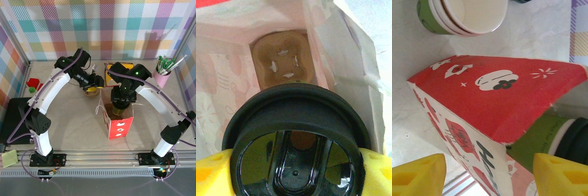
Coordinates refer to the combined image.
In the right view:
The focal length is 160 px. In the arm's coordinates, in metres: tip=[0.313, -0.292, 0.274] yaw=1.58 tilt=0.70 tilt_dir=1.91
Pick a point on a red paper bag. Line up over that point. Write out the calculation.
Red paper bag: pixel (498, 104)
Spot straight below the gripper: (398, 93)
Offset right in the image ~ 0.029 m
Offset up in the image ~ 0.025 m (measured parallel to the ground, though from here the point appears below the landing spot)
Image right, in the arm's axes = (cos(yaw), sin(yaw)) = (cos(1.58), sin(1.58)) = (-0.009, 1.000)
Image up, in the arm's axes = (-sin(yaw), cos(yaw)) = (-1.000, -0.009)
Move = offset right * image right + offset up * image up = 0.029 * (-0.009, 1.000) + 0.025 * (-1.000, -0.009) = (-0.025, 0.029) m
New position = tip + move = (0.313, -0.292) + (-0.025, 0.029) = (0.288, -0.263) m
Distance to move = sqrt((-0.025)**2 + 0.029**2) = 0.038 m
Lined up to begin with (within 0.02 m)? 0.038 >= 0.02, so no
